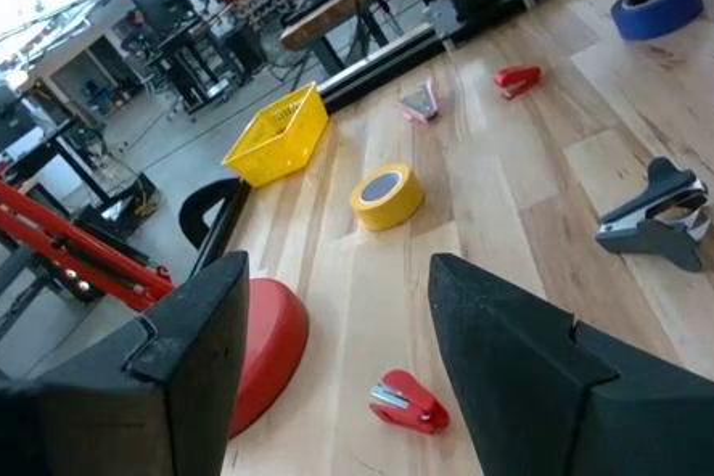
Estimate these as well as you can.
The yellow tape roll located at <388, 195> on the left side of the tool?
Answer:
no
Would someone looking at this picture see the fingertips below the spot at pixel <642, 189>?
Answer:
Yes.
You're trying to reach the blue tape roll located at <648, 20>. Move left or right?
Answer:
For the blue tape roll located at <648, 20>, it's right.
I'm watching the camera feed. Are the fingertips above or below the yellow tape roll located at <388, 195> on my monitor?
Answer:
In the picture, the fingertips are below the yellow tape roll located at <388, 195>.
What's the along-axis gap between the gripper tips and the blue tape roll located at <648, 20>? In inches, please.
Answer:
13.7 in or so.
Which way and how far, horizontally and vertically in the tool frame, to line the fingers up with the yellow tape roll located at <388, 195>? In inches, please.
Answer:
Aligning the claw with the yellow tape roll located at <388, 195> in the gripper's own frame takes 2.3 in right and 3.8 in down.
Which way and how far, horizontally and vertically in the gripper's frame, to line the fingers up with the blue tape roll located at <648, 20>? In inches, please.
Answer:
To line the gripper up with the blue tape roll located at <648, 20> in its own frame, it should move 10.6 in right and 1.7 in up.
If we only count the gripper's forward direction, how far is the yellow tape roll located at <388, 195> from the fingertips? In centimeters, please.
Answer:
Around 31.3 cm forward.
